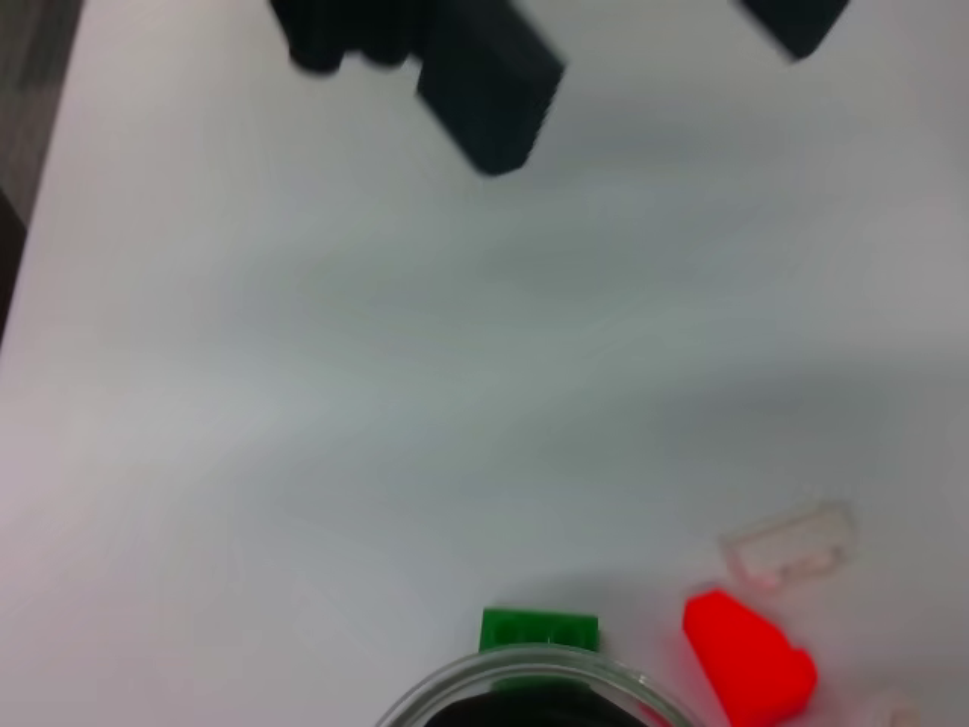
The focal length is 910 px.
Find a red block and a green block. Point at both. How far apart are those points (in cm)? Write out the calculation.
Red block: at (750, 667), depth: about 22.9 cm
Green block: at (538, 627), depth: about 24.3 cm
Gap in the image plane: about 5.2 cm
Depth gap = 24.3 - 22.9 = 1.4 cm
Distance = sqrt(gap in the image plane^2 + depth gap^2) = sqrt(5.2^2 + 1.4^2) = 5.4 cm
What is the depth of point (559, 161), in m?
0.370
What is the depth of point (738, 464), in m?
0.277
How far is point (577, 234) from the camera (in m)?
0.343
